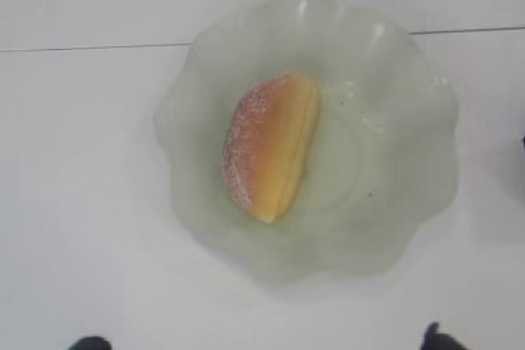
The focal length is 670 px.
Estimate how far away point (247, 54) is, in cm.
51.4
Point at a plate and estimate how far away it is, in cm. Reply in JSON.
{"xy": [380, 175], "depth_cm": 52.2}
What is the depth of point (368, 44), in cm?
51.5
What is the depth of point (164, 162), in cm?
52.8
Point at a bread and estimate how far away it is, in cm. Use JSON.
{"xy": [274, 121], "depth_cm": 47.2}
